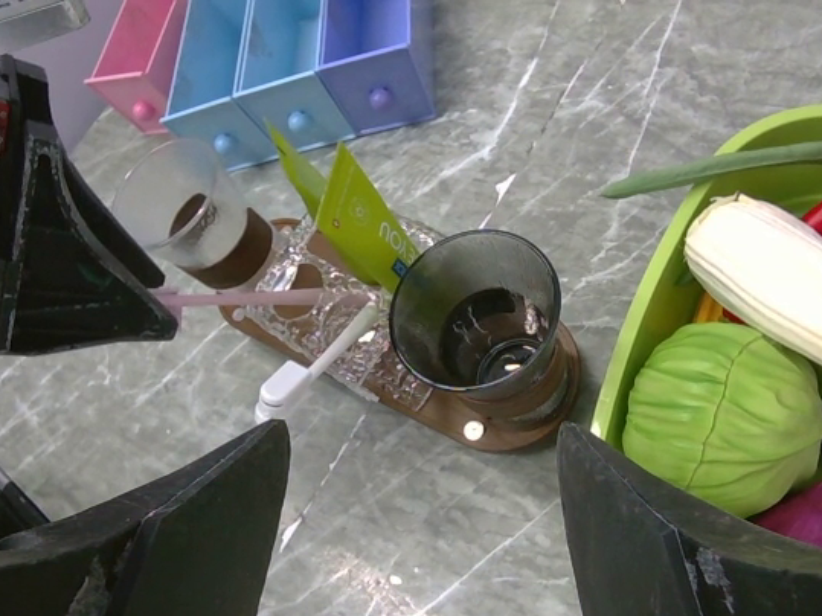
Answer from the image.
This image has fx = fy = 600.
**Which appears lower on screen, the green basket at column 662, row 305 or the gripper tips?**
In the picture, the gripper tips appear lower than the green basket at column 662, row 305.

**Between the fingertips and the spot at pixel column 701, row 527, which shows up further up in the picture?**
In the picture, the fingertips appear further up.

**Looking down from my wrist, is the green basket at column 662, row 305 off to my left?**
no

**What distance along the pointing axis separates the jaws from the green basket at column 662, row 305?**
To be level with the green basket at column 662, row 305, the gripper must still advance 15.1 cm.

